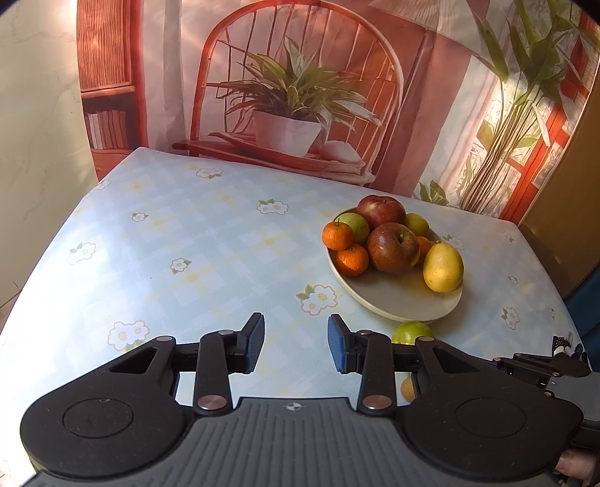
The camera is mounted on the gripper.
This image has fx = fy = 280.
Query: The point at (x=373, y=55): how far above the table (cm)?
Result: Its height is 23.3 centimetres.
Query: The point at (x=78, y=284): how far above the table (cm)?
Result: It's 0.0 centimetres up.
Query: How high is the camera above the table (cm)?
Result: The camera is at 25.2 centimetres.
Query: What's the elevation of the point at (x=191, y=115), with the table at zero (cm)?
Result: Its height is 4.2 centimetres.
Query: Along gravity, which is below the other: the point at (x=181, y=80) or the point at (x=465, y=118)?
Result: It's the point at (x=181, y=80).
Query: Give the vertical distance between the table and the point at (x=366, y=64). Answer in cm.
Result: Its height is 21.0 centimetres.
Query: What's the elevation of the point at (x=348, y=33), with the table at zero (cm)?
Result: It's 26.2 centimetres up.
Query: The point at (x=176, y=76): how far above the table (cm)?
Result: Its height is 13.7 centimetres.
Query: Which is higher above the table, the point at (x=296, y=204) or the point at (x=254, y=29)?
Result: It's the point at (x=254, y=29).
